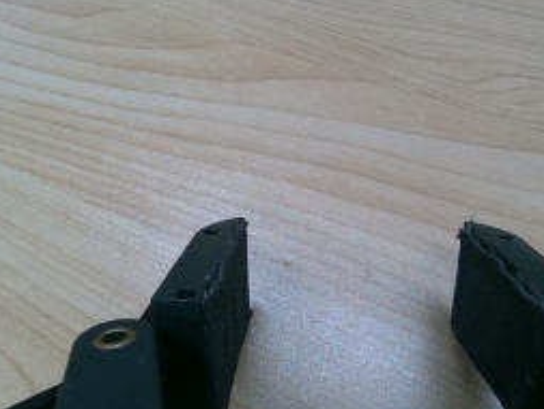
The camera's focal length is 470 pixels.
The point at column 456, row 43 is 0.0 centimeters above the work surface.
